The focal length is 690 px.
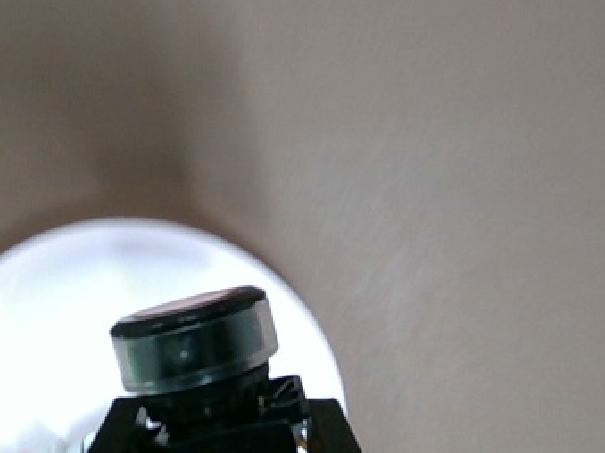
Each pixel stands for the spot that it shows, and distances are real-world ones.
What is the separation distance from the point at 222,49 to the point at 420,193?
10.7 centimetres

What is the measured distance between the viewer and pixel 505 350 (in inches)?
12.62

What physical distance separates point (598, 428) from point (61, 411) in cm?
24.3

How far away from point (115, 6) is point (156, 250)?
0.106 meters

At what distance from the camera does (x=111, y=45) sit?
288 millimetres

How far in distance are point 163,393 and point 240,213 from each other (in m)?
0.169

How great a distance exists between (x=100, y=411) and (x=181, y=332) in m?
0.185

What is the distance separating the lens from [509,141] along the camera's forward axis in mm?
307

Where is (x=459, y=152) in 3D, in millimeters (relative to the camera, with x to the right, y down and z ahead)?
(69, -33, 306)

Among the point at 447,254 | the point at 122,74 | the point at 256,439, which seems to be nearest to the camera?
the point at 256,439

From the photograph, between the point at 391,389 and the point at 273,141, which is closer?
the point at 273,141

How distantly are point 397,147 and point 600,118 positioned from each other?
0.302 ft

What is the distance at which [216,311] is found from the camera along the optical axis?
142mm

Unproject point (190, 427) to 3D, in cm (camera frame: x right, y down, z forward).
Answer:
(-2.2, 4.0, 13.9)

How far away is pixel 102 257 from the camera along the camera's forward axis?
29.0 cm

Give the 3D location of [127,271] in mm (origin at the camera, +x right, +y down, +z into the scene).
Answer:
(-74, 19, 293)

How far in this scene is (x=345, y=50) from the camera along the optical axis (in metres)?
0.296

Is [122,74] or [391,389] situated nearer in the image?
[122,74]

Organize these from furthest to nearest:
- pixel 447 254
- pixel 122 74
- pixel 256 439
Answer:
pixel 447 254 → pixel 122 74 → pixel 256 439

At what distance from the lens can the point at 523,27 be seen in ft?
0.985

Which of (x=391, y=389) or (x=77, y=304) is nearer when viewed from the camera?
(x=77, y=304)

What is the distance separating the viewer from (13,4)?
0.926 feet

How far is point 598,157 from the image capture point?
0.311m
